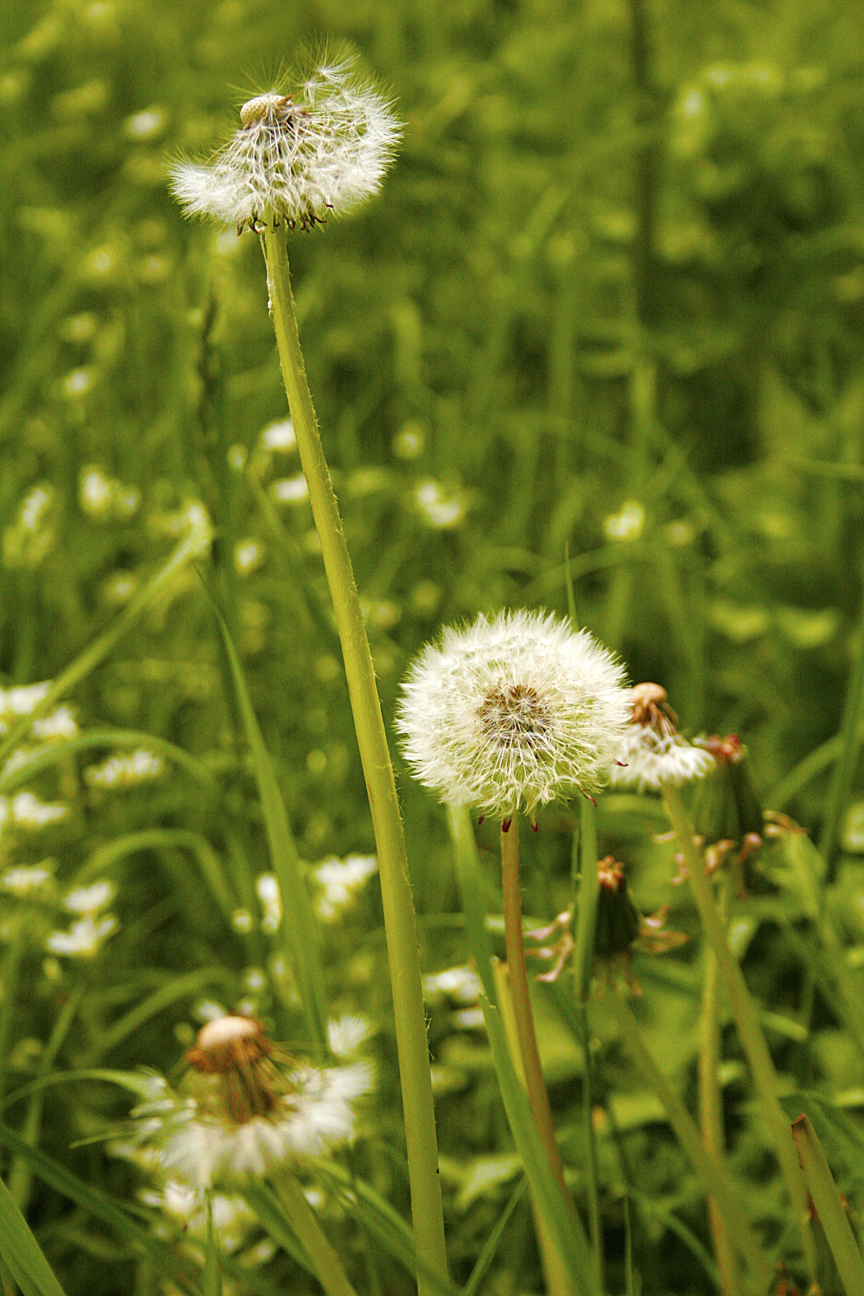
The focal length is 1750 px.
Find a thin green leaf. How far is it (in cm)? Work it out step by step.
Location: (284, 861)
Edges: (214, 604), (327, 1047)
Apparent size = √((327 - 214)² + (1047 - 604)²) = 457 px
Physical size ≈ 8.8 cm
Depth = focal length · physical size / apparent size = 1750 · 8.8 / 457 = 33.7 cm
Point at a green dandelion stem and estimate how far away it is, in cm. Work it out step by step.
Location: (745, 1020)
Edges: (667, 783), (815, 1277)
Apparent size = √((815 - 667)² + (1277 - 783)²) = 516 px
Physical size ≈ 9.6 cm
Depth = focal length · physical size / apparent size = 1750 · 9.6 / 516 = 32.6 cm
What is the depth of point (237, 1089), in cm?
27.0
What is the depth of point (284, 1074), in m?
0.280
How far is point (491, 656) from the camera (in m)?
0.310
